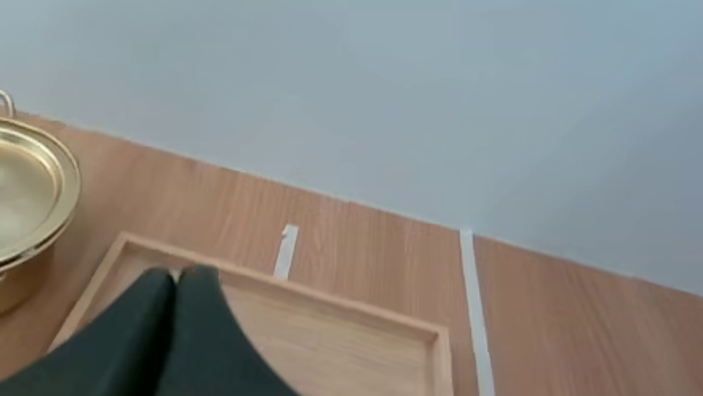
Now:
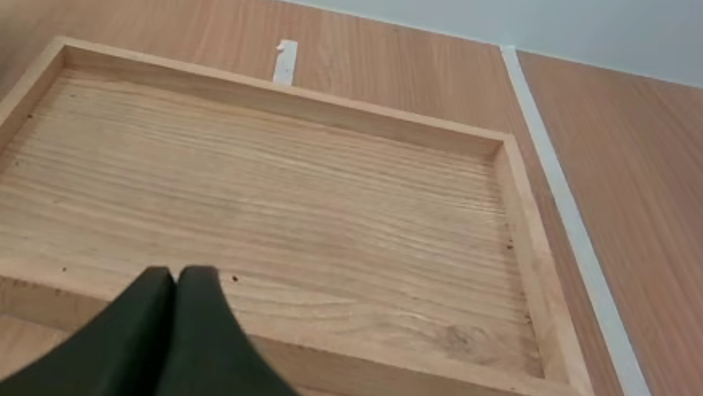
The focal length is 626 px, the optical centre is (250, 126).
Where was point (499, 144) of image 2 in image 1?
[436, 335]
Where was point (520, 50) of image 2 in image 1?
[476, 235]
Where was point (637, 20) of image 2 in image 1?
[568, 220]
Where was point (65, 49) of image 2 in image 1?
[126, 243]
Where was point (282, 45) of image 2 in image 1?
[286, 230]
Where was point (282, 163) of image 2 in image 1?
[274, 343]
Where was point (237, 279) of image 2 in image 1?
out of view
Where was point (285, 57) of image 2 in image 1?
[287, 242]
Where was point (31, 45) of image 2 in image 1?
[100, 229]
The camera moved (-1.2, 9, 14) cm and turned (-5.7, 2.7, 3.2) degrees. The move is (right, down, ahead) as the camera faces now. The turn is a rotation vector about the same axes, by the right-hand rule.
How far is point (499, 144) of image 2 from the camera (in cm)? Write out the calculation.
Same point in image 1: (436, 335)
Lens distortion: small
Corrected for the turn = (436, 335) rotated by (5.7, -2.7, -3.2) degrees = (409, 256)
Parallax in y = 256 - 144 = 112 px
Pixels from centre = 256 - 126 = 130 px
Depth = (focal length · move down - pixels from centre · move ahead) / parallax = (626 · 9 - 130 · 14) / 112 = (5634 - 1820) / 112 = 3814 / 112 = 34.1 cm
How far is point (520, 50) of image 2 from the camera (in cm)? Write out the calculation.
Same point in image 1: (476, 235)
Lens distortion: small
Corrected for the turn = (476, 235) rotated by (5.7, -2.7, -3.2) degrees = (445, 159)
Parallax in y = 159 - 50 = 109 px
Pixels from centre = 159 - 126 = 33 px
Depth = (focal length · move down - pixels from centre · move ahead) / parallax = (626 · 9 - 33 · 14) / 109 = (5634 - 462) / 109 = 5172 / 109 = 47.4 cm
